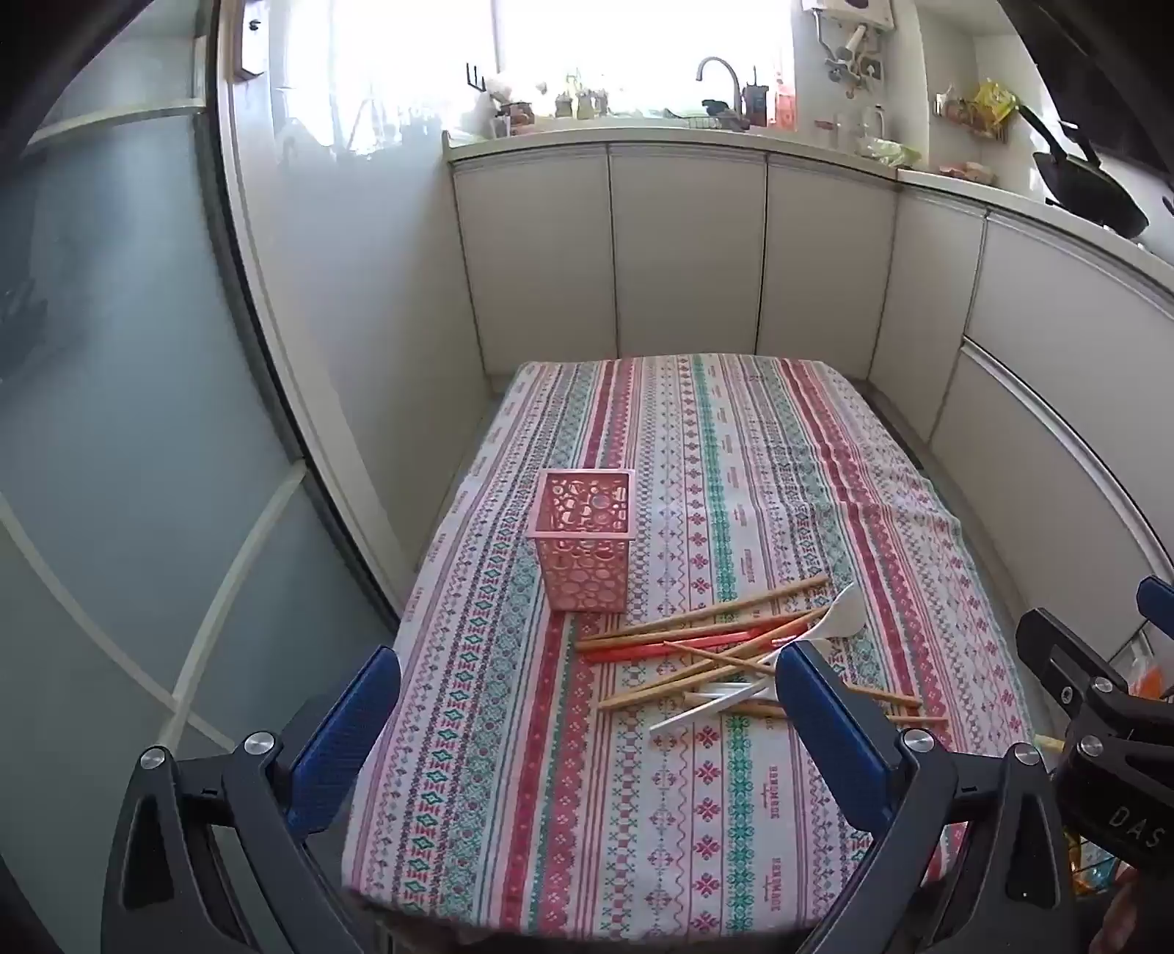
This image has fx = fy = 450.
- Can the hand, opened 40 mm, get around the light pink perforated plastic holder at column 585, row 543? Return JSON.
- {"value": false}
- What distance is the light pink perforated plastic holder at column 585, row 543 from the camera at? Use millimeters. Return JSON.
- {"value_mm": 328}
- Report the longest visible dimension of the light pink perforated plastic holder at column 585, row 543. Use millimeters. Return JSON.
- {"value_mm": 122}
